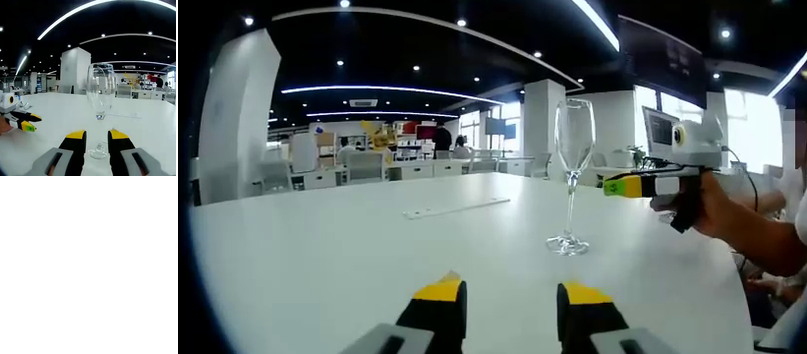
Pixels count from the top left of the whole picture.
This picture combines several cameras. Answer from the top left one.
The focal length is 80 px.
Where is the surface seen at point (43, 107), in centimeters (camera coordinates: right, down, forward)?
(-38.4, 15.9, 57.4)

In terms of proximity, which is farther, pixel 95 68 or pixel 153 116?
pixel 153 116

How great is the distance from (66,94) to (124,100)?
93.0 centimetres

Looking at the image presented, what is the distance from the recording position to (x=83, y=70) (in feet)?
10.573

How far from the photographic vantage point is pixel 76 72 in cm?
287.7

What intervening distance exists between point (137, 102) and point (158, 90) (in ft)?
10.430

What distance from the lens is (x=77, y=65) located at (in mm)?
2847

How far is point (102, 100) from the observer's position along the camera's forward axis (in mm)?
134

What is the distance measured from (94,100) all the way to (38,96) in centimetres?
129.5

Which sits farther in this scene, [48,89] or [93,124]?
[48,89]

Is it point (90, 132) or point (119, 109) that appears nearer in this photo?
point (90, 132)

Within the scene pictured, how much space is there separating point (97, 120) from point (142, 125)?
0.236 meters

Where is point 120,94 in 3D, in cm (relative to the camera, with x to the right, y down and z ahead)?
(95.0, 18.5, 216.1)

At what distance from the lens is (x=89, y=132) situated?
0.893 feet

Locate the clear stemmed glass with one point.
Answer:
(100, 95)

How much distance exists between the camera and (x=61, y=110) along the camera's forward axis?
53.8 centimetres

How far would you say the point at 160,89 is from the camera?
2.418m

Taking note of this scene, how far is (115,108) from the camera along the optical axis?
544 mm
